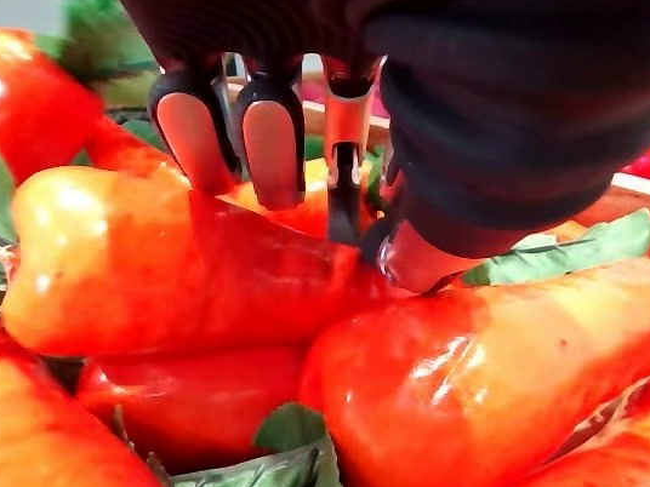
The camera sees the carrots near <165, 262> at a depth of three inches.
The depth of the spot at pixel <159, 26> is three inches.
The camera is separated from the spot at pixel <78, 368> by three inches.
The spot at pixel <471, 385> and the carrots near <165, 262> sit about three inches from each other.
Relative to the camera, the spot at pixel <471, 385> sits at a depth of three inches.
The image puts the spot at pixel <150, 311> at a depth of three inches.
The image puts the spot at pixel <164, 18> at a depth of three inches.
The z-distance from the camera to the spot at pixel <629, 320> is four inches.
